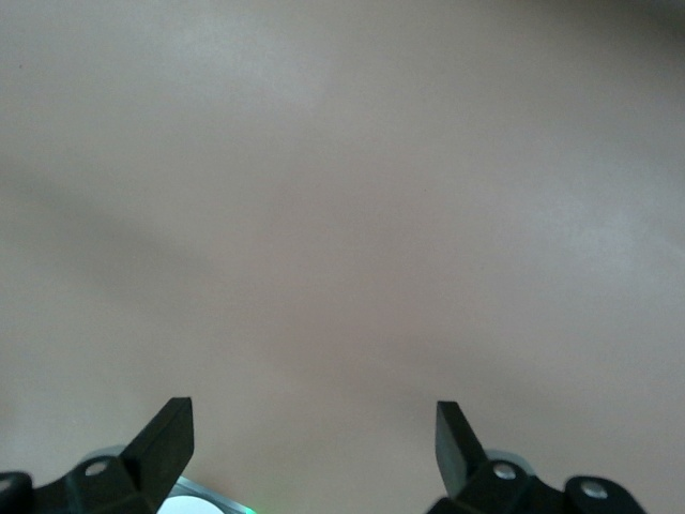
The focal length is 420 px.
1. Depth reading at the surface at <63, 446>? A rough figure will do.
0.64 m
2. Depth reading at the surface at <271, 116>? A rough figure will do.
0.54 m
3. Depth reading at the surface at <252, 209>? A rough figure will do.
0.56 m
4. Depth reading at the surface at <41, 166>? A rough figure will do.
0.57 m
5. Depth reading at the surface at <158, 480>? A rough figure will do.
0.12 m
6. Depth reading at the surface at <147, 270>? A rough figure will do.
0.59 m
7. Distance, the surface at <63, 446> to the surface at <252, 209>? A rough figure will do.
0.49 m
